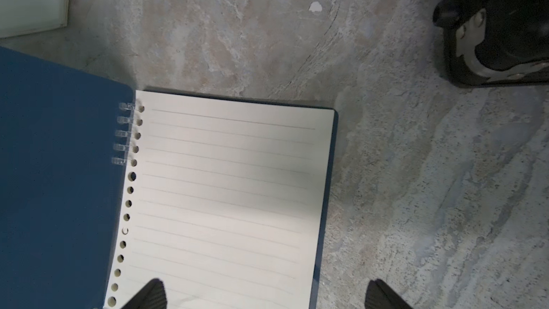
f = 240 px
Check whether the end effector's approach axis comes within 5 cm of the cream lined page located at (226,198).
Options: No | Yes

Yes

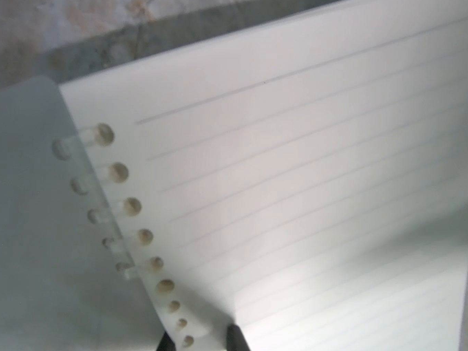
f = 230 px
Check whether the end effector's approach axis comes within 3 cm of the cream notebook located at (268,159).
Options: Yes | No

No

